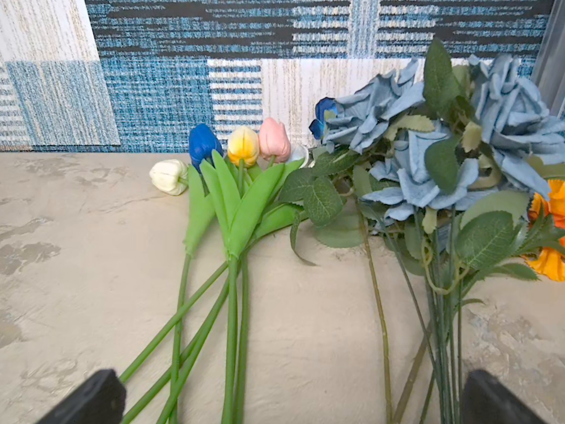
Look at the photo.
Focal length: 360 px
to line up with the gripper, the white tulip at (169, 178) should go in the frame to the right.
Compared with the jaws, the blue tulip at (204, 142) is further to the left in the image.
